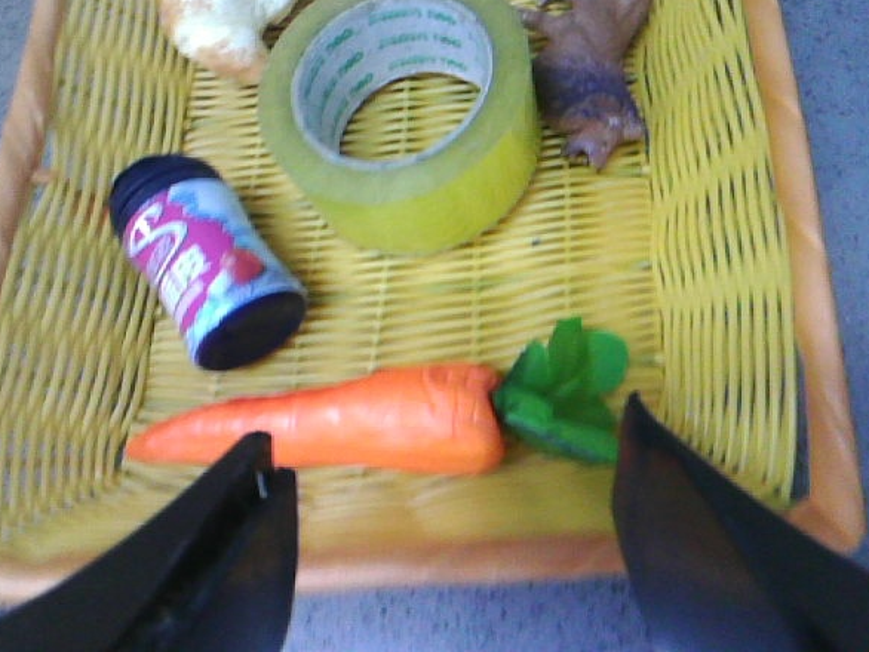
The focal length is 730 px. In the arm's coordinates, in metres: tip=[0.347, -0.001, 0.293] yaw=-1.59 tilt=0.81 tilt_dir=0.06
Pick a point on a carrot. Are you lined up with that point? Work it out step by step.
Carrot: at (415, 418)
Where the gripper would land if it went straight down: (488, 548)
Error right in the image ≈ -0.023 m
Error up in the image ≈ 0.044 m
Image right, in the arm's axes = (cos(yaw), sin(yaw)) = (cos(-1.59), sin(-1.59)) = (-0.019, -1.000)
Image up, in the arm's axes = (-sin(yaw), cos(yaw)) = (1.000, -0.019)
Move = error right × image right + error up × image up = -0.023 × (-0.019, -1.000) + 0.044 × (1.000, -0.019) = (0.044, 0.022) m
Goal = tip + move = (0.347, -0.001) + (0.044, 0.022) = (0.391, 0.021) m
Distance to move = √(0.044² + 0.022²) = 0.049 m
Lined up (within 0.02 m)? 0.049 ≥ 0.02, so no
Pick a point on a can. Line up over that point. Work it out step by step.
Can: at (235, 300)
Where the gripper would land if it went straight down: (488, 548)
Error right in the image ≈ -0.087 m
Error up in the image ≈ 0.086 m
Image right, in the arm's axes = (cos(yaw), sin(yaw)) = (cos(-1.59), sin(-1.59)) = (-0.019, -1.000)
Image up, in the arm's axes = (-sin(yaw), cos(yaw)) = (1.000, -0.019)
Move = error right × image right + error up × image up = -0.087 × (-0.019, -1.000) + 0.086 × (1.000, -0.019) = (0.088, 0.085) m
Goal = tip + move = (0.347, -0.001) + (0.088, 0.085) = (0.435, 0.084) m
Distance to move = √(0.088² + 0.085²) = 0.122 m
Already lined up (within 0.02 m)? 0.122 ≥ 0.02, so no
